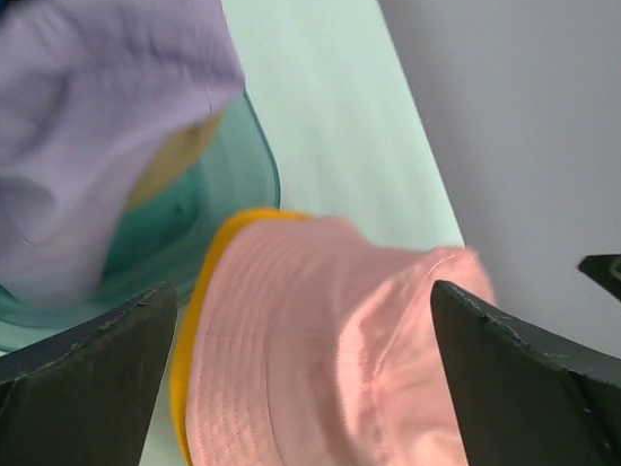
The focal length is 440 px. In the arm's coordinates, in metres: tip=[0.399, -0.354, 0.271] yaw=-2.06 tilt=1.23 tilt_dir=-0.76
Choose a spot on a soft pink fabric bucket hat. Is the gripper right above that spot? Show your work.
Soft pink fabric bucket hat: pixel (312, 402)
Going straight down, the gripper lands at: (108, 320)
Gap right in the image: about 0.051 m
Gap up in the image: about -0.047 m
Image right, in the arm's axes = (cos(yaw), sin(yaw)) = (cos(-2.06), sin(-2.06)) = (-0.470, -0.883)
Image up, in the arm's axes = (-sin(yaw), cos(yaw)) = (0.883, -0.470)
Move = gap right * image right + gap up * image up = 0.051 * (-0.470, -0.883) + (-0.047) * (0.883, -0.470) = (-0.065, -0.023) m
Goal = tip + move = (0.399, -0.354) + (-0.065, -0.023) = (0.334, -0.377) m
Distance to move = sqrt((-0.065)^2 + (-0.023)^2) = 0.069 m
Lined up (within 0.02 m)? 0.069 >= 0.02, so no
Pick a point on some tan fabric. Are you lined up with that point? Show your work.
Tan fabric: pixel (186, 144)
Going straight down, the gripper lands at: (108, 320)
Gap right in the image: about 0.026 m
Gap up in the image: about 0.130 m
Image right, in the arm's axes = (cos(yaw), sin(yaw)) = (cos(-2.06), sin(-2.06)) = (-0.470, -0.883)
Image up, in the arm's axes = (-sin(yaw), cos(yaw)) = (0.883, -0.470)
Move = gap right * image right + gap up * image up = 0.026 * (-0.470, -0.883) + 0.130 * (0.883, -0.470) = (0.103, -0.084) m
Goal = tip + move = (0.399, -0.354) + (0.103, -0.084) = (0.502, -0.438) m
Distance to move = sqrt(0.103^2 + (-0.084)^2) = 0.133 m
Lined up (within 0.02 m)? 0.133 >= 0.02, so no
